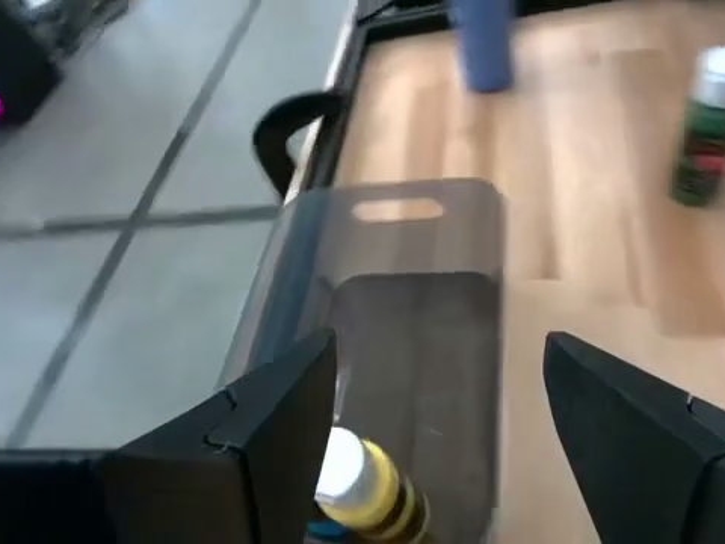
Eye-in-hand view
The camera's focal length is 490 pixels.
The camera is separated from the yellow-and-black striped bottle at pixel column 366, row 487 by 197 mm.
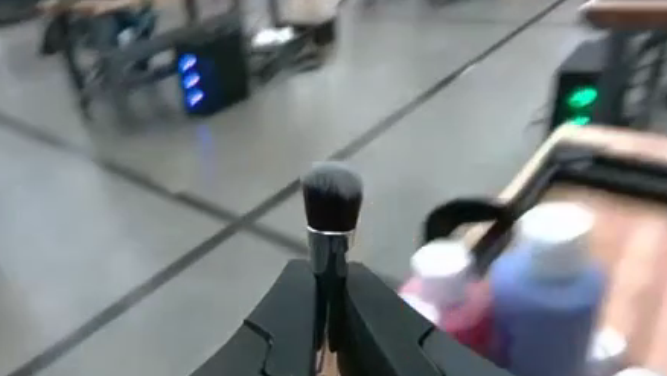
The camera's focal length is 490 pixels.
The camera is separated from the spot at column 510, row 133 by 2750 mm.
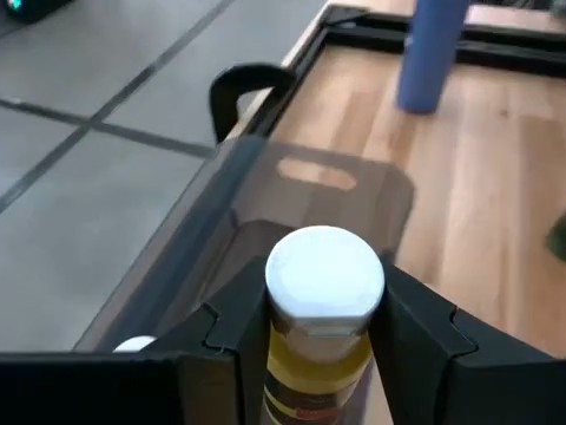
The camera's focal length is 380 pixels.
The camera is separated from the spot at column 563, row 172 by 353 mm.
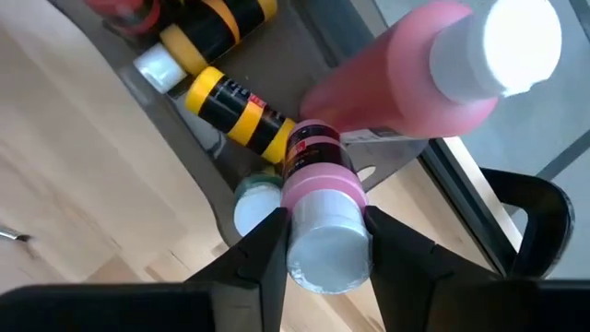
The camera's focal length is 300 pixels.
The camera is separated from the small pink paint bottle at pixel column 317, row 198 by 99 mm.
